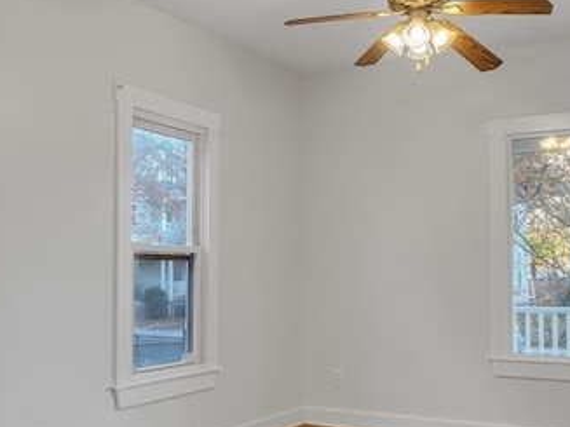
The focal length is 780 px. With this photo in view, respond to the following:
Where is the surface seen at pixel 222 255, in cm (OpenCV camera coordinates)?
(-41, 27, 506)

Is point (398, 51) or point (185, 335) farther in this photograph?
point (185, 335)

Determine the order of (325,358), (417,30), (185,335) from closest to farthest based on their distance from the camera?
1. (417,30)
2. (185,335)
3. (325,358)

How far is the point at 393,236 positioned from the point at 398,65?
123 cm

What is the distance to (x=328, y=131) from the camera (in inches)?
233

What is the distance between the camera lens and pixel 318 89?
5.98 metres

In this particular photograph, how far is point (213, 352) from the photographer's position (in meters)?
4.90

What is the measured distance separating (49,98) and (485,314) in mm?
3101

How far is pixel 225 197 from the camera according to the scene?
201 inches

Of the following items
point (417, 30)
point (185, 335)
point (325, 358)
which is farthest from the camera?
point (325, 358)

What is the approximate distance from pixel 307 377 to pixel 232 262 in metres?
1.28

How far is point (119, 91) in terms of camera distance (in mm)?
4220

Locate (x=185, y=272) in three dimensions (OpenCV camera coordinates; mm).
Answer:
(-617, 371, 4853)

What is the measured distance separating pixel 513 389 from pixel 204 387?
2037mm

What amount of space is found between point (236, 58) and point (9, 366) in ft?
8.59

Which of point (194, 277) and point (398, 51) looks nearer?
point (398, 51)

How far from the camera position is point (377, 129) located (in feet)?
18.7

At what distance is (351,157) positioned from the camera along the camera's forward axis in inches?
229

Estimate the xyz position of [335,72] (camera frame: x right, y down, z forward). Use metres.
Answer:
(0.38, -1.06, 5.89)

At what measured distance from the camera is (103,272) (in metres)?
4.10

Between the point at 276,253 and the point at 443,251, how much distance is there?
1.20 meters

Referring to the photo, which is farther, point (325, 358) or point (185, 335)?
point (325, 358)

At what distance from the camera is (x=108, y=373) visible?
4.09 m
